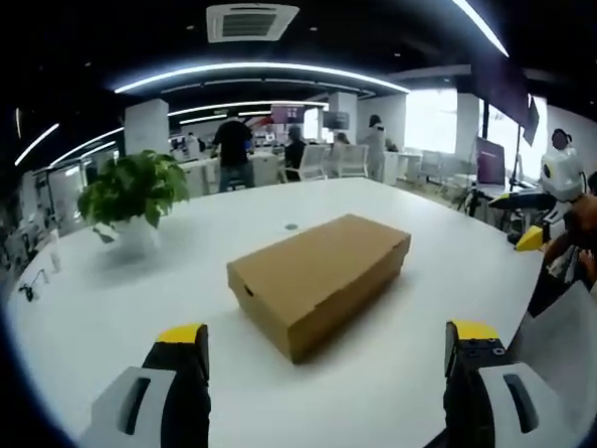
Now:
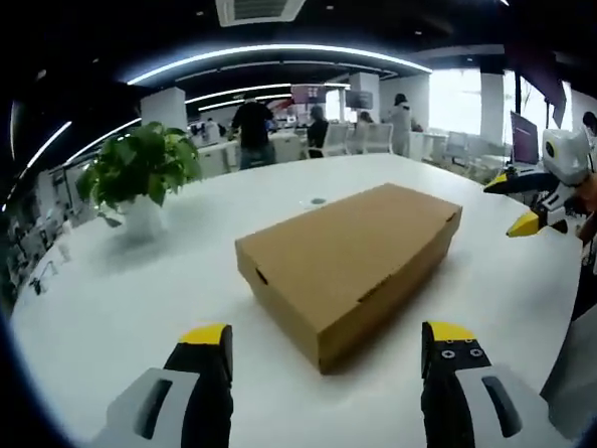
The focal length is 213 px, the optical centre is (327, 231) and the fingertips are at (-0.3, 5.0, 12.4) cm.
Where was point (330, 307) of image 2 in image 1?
[296, 310]
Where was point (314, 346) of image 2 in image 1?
[285, 340]
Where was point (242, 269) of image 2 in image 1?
[232, 285]
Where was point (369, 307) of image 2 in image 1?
[326, 312]
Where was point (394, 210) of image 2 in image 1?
[350, 240]
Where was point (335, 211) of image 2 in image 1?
[303, 241]
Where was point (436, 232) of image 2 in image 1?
[382, 257]
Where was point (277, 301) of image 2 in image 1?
[260, 308]
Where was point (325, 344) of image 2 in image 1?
[294, 338]
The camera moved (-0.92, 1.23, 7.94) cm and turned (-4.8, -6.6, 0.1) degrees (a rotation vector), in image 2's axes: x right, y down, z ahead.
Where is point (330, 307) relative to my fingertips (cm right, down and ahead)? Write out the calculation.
Match in image 1: (296, 310)
Lens distortion: too large to triangulate
Estimated depth: about 14.7 cm
Right of the camera: about 0.2 cm
Down from the camera: about 5.4 cm
Offset = (right, down, depth) - fingertips = (0.2, 5.4, 14.7) - (-0.3, 5.0, 12.4) = (0.5, 0.4, 2.3) cm
Between the fingers? no
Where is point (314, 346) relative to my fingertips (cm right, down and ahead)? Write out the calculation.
Match in image 1: (285, 340)
Lens distortion: too large to triangulate
Estimated depth: about 14.7 cm
Right of the camera: about -1.0 cm
Down from the camera: about 8.9 cm
Offset = (right, down, depth) - fingertips = (-1.0, 8.9, 14.7) - (-0.3, 5.0, 12.4) = (-0.7, 3.9, 2.3) cm
Between the fingers? no
